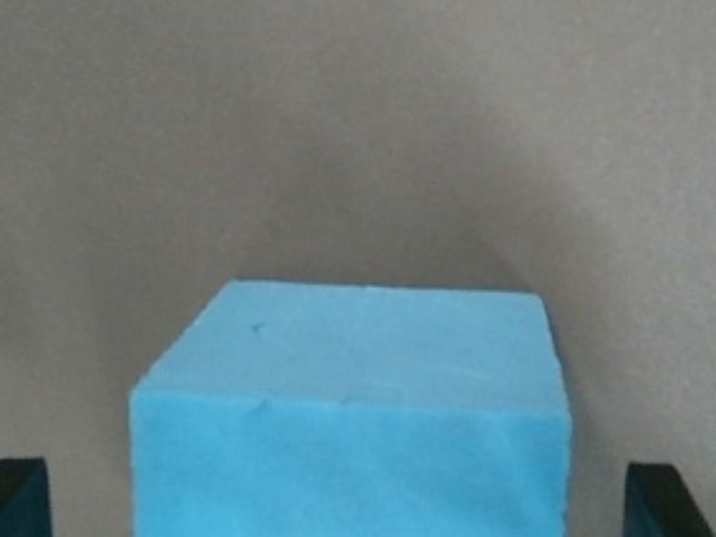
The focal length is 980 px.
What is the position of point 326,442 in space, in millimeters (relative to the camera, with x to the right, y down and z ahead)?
(-4, 23, 137)

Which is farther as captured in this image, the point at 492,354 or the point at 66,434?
the point at 66,434

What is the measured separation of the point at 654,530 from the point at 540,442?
0.020 m

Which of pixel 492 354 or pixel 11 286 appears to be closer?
pixel 492 354

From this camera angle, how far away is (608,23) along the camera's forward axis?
176mm

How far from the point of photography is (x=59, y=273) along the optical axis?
0.200 meters

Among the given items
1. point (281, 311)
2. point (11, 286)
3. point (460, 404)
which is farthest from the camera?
point (11, 286)

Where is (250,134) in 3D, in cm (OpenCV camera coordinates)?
(-2.1, -2.6, 18.8)

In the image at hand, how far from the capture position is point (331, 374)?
0.147 metres

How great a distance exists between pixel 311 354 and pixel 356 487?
0.081 feet

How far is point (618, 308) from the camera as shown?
0.619ft

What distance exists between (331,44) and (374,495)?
0.281ft

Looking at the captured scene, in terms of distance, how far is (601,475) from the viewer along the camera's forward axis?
0.197 m

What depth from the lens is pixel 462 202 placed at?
0.187 m

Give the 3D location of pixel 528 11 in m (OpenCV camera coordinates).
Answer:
(0.032, -0.048, 0.177)

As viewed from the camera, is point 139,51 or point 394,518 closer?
point 394,518

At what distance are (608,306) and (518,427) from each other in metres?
0.063

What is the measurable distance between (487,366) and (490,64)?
0.060m

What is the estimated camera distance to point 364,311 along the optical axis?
17.8cm

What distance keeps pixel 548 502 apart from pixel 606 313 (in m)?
0.062

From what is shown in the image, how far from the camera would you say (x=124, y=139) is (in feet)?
0.628

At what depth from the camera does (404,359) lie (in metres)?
0.155

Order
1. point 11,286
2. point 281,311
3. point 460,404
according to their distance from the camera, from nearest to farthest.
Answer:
point 460,404 < point 281,311 < point 11,286
